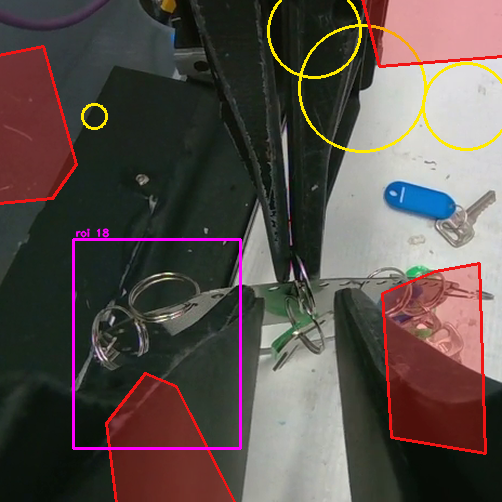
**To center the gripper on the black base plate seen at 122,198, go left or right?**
left

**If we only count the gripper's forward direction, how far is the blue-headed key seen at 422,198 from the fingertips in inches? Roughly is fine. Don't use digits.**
six inches

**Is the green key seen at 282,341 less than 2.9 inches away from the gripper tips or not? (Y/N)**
N

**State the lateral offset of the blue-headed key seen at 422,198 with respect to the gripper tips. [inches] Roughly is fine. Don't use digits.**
three inches to the right

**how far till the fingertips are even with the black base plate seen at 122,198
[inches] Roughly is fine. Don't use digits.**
six inches

